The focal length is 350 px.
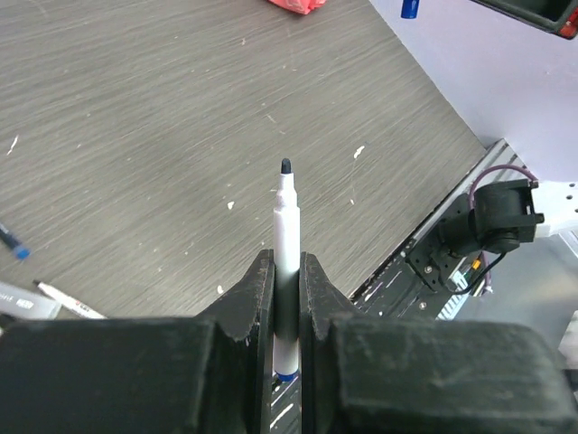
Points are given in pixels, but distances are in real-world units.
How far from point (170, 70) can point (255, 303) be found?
471 millimetres

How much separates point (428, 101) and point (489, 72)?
0.424 ft

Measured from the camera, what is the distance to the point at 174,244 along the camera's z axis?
1.330 feet

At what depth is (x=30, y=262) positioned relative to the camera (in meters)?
0.344

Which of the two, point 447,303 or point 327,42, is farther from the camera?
point 327,42

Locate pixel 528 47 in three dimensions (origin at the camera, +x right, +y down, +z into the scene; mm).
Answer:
(418, -298, 610)

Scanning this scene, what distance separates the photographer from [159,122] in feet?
1.460

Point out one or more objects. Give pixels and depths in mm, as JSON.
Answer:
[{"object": "pen", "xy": [286, 226], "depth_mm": 117}]

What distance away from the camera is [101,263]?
0.369 m

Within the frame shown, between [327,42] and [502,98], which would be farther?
[502,98]

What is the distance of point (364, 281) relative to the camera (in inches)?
19.36

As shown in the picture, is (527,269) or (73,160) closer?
(73,160)

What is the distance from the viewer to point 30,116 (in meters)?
0.387

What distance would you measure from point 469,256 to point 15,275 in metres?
0.614

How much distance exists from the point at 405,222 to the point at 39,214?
0.481m

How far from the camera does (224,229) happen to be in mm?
435

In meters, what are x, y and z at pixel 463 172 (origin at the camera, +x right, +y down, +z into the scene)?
(0.325, -0.086, 0.655)

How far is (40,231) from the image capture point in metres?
0.356
